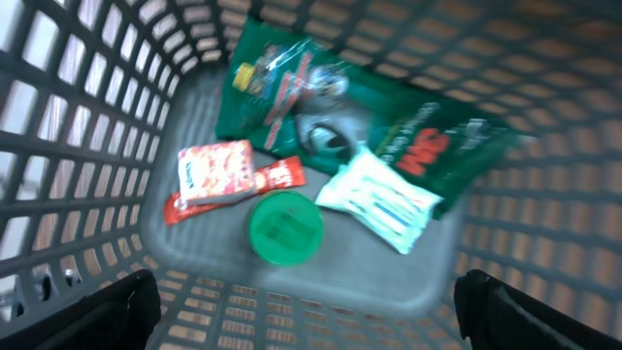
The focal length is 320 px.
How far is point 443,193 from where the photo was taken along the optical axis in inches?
14.30

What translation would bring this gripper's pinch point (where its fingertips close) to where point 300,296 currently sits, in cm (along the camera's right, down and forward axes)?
(-1.1, 9.7, 24.8)

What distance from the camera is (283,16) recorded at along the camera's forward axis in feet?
0.793

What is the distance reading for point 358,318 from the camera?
0.332 m

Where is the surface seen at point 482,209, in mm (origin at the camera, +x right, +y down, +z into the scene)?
(192, 38, 354)

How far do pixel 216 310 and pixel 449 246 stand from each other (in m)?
0.275

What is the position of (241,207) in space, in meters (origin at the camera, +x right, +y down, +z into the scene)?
(-0.078, 0.035, 0.348)

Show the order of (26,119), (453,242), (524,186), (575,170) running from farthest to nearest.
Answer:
(453,242), (524,186), (575,170), (26,119)

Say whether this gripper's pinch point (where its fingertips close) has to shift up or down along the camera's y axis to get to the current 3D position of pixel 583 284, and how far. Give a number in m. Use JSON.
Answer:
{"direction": "down", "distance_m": 0.050}

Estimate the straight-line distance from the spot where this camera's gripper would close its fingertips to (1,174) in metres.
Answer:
0.173

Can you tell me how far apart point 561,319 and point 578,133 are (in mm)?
268

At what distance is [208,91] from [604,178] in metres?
0.371

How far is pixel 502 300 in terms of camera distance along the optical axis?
0.077 meters

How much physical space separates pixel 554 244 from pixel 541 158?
80 millimetres

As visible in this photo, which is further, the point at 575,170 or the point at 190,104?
the point at 190,104

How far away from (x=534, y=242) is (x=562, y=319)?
0.273 meters

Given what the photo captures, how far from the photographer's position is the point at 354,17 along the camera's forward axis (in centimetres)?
22.3

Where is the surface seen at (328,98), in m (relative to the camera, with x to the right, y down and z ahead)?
(0.015, -0.072, 0.292)

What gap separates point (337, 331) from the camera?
0.962ft

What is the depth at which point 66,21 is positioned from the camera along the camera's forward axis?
17.3 centimetres

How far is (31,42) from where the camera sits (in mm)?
157

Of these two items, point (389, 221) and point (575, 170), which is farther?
point (389, 221)

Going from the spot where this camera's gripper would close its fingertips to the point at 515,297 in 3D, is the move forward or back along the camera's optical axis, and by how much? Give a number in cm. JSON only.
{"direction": "back", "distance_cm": 2.0}

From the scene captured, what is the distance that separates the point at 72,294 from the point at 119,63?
162 millimetres

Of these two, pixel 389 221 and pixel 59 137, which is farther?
pixel 389 221

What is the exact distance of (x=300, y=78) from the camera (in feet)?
0.900

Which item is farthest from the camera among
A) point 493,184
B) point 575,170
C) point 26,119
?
point 493,184
